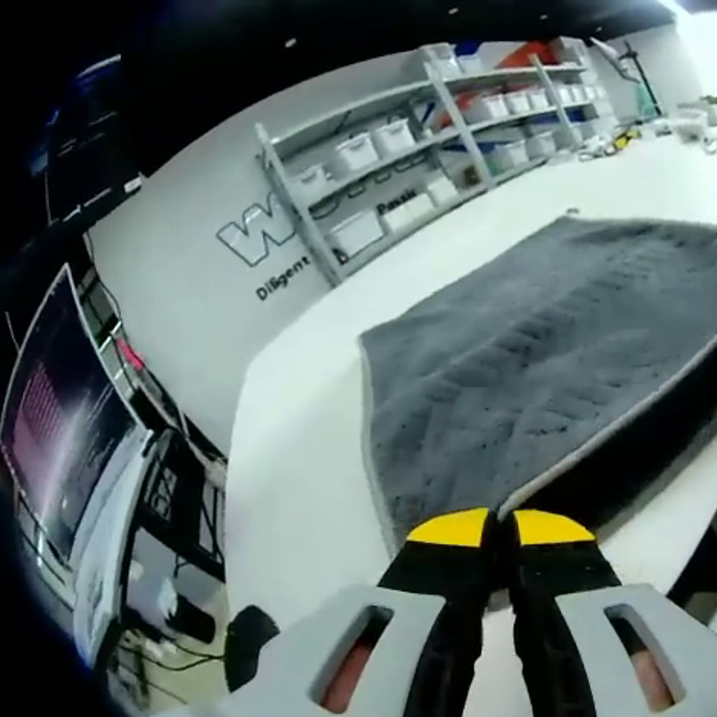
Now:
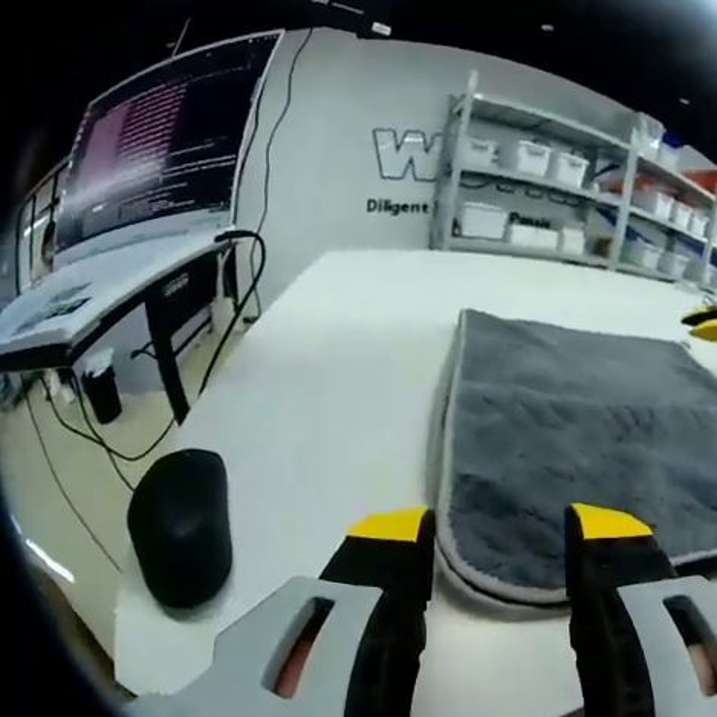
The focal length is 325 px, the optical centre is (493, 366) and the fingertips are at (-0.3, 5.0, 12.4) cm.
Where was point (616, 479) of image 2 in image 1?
[533, 407]
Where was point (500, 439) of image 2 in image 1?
[415, 445]
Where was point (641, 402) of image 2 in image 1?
[538, 308]
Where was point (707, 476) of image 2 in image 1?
[629, 337]
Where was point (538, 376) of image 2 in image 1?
[433, 356]
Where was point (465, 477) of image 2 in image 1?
[397, 500]
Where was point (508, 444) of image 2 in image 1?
[422, 443]
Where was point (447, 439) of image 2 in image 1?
[374, 475]
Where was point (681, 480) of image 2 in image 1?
[601, 361]
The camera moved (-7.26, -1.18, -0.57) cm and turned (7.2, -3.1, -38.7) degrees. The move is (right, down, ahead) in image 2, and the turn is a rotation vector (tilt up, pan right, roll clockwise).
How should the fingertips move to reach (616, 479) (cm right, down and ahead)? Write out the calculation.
Same point in image 1: (533, 407)
Lens distortion: too large to triangulate
Depth by eye ≈ 18.1 cm
Right of the camera ≈ 7.6 cm
Down from the camera ≈ 6.9 cm
From the fingertips = (right, down, depth) − fingertips = (7.6, 6.9, 18.1) − (-0.3, 5.0, 12.4) = (7.9, 1.9, 5.7) cm
Between the fingers? no
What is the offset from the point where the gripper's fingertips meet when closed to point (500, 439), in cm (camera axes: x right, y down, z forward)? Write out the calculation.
Same point in image 1: (415, 445)
Lens distortion: small
Corrected for the turn = (415, 445) rotated by (-7.2, 3.1, 38.7) degrees = (384, 423)
Parallax in x = 384 − 500 = -116 px
Pixels from centre = 384 − 493 = -109 px
Depth = (focal length × move right − pixels from centre × move ahead) / parallax = (325 × (-7.26) − (-109) × (-0.57)) / (-116) = (-2359.5 − 62.13) / (-116) = -2421.63 / (-116) = 20.9 cm
Right of the camera = (x − centre x) × depth / focal length = (500 − 493) × 20.9 / 325 = 0.5 cm
Down from the camera = (y − centre y) × depth / focal length = (439 − 366) × 20.9 / 325 = 4.7 cm
From the fingertips = (right, down, depth) − fingertips = (0.5, 4.7, 20.9) − (-0.3, 5.0, 12.4) = (0.8, -0.3, 8.5) cm
Between the fingers? no
